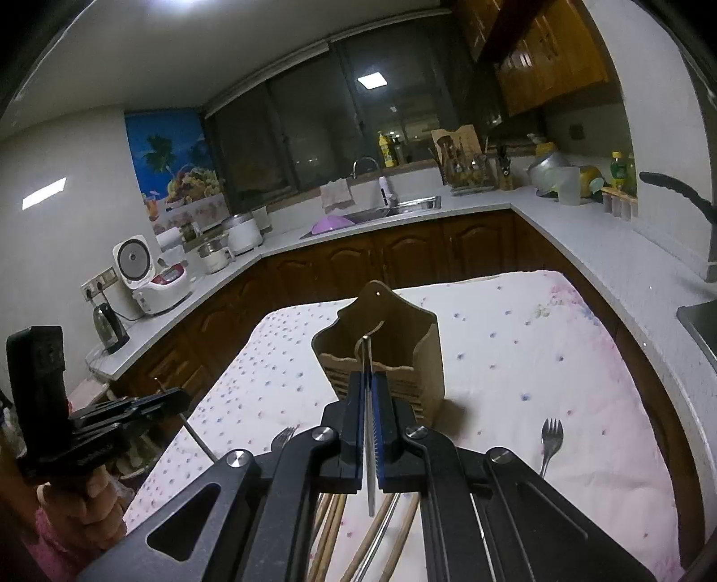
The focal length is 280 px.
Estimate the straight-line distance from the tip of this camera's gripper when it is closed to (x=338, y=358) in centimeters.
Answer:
21.1

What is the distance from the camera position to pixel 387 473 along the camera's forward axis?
0.067 m

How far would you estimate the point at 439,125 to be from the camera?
1.539 metres

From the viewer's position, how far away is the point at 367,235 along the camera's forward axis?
1365 millimetres

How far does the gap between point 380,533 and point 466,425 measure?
0.565 feet

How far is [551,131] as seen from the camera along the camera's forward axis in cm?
122.3

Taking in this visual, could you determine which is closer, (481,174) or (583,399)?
(583,399)

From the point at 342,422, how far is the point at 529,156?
1.896 meters

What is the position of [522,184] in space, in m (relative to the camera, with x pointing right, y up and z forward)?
(0.997, 0.778, 1.405)

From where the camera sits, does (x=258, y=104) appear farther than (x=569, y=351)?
Yes

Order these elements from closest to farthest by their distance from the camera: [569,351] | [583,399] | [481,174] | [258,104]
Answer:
1. [583,399]
2. [569,351]
3. [481,174]
4. [258,104]

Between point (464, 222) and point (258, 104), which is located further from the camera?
point (258, 104)

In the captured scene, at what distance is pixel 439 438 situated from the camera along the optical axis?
0.249 feet

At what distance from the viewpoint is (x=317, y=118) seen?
172.8 cm

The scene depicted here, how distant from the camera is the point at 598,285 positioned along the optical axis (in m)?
0.400

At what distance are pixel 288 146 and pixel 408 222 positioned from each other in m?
1.358

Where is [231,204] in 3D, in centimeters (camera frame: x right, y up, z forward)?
(-122.4, 94.9, 221.4)

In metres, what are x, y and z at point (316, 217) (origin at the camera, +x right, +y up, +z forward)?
(-0.353, 0.668, 1.959)

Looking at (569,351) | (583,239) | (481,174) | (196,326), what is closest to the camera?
(569,351)

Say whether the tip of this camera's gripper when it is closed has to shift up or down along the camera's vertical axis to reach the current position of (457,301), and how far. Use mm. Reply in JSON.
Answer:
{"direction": "up", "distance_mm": 49}

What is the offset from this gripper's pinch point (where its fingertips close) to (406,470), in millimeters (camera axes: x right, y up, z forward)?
(11, -9, -62)

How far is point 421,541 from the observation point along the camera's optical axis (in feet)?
0.655

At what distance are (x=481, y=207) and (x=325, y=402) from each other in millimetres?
1121

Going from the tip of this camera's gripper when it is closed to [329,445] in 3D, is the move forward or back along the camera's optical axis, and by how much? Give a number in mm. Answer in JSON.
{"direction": "back", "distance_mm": 54}

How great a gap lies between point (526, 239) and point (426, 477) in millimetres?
1161

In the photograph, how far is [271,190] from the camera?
2089 millimetres

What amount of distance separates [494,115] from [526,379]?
6.103 feet
